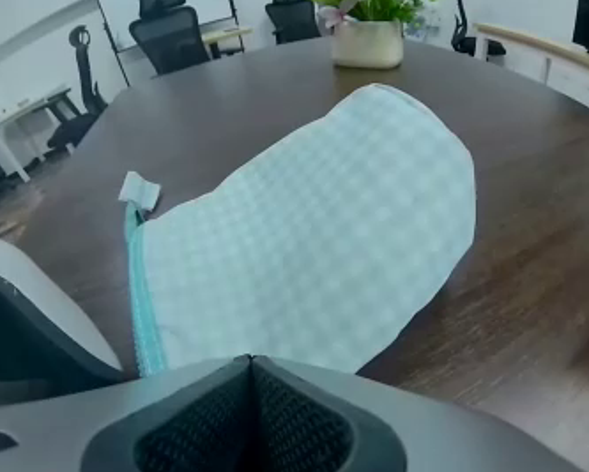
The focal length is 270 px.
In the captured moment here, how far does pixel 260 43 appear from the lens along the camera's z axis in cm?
266.6

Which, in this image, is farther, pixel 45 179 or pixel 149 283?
pixel 45 179

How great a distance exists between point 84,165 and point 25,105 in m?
3.54

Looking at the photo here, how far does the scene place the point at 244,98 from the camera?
375 mm

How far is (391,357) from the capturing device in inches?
4.45

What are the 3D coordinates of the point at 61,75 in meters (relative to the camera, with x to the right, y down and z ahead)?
(-2.586, -1.857, 2.025)

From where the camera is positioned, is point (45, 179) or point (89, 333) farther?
point (45, 179)

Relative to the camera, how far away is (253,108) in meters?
0.34

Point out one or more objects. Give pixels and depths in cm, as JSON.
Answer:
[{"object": "potted plant", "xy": [370, 22], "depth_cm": 37.0}, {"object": "pale mint checked zipper pouch", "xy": [335, 218], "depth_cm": 12.6}]

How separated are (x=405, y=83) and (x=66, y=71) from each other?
11.726 feet

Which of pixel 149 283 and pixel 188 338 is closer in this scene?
pixel 188 338

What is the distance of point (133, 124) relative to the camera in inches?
14.81

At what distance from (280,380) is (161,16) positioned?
2.38 meters

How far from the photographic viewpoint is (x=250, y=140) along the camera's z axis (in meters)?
0.27

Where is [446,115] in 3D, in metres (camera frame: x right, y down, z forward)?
(0.178, -0.135, 0.276)

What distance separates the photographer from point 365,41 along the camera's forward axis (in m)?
0.40

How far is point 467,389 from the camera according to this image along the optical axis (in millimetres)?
99

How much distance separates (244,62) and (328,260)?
646 mm
